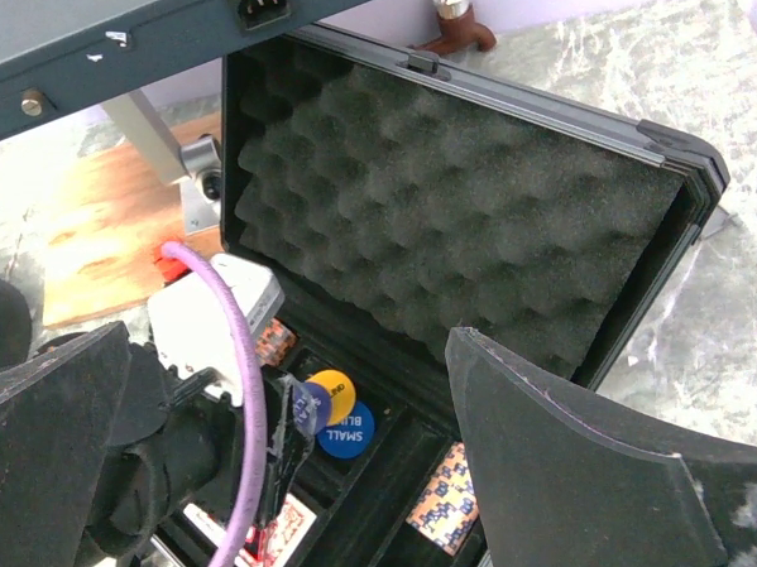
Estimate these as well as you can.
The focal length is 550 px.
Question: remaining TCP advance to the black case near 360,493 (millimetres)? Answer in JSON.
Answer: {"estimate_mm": 59}

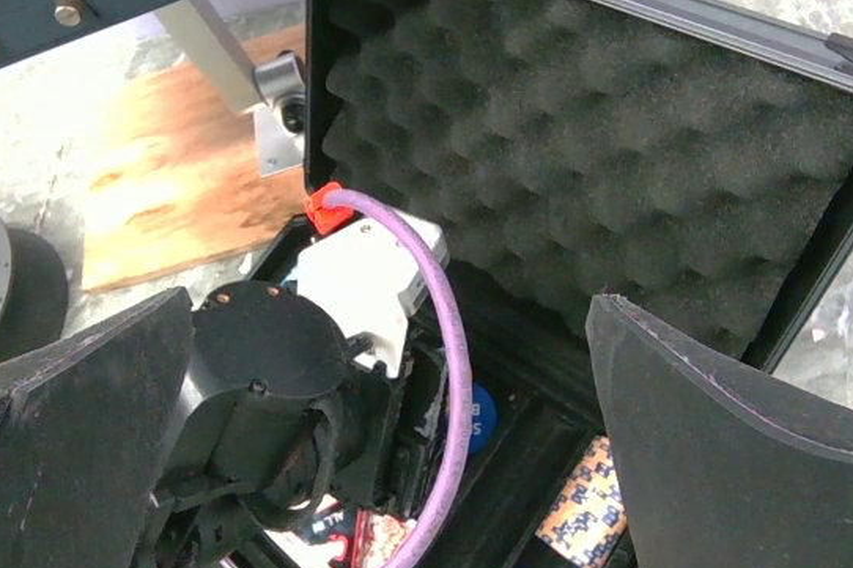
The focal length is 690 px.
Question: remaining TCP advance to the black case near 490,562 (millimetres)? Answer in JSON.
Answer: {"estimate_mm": 24}

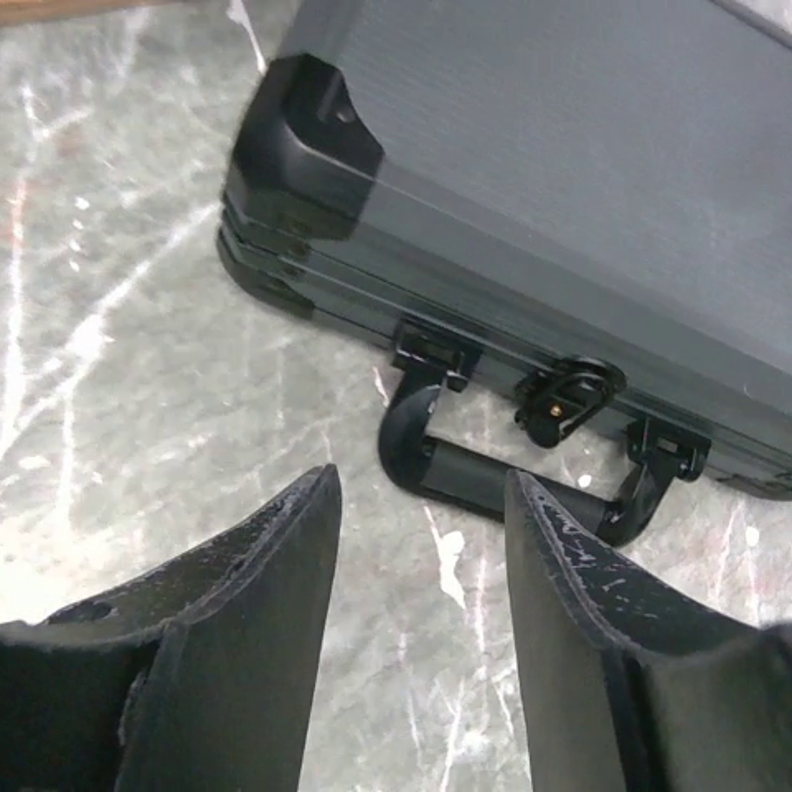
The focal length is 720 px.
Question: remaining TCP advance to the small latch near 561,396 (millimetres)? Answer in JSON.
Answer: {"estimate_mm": 112}

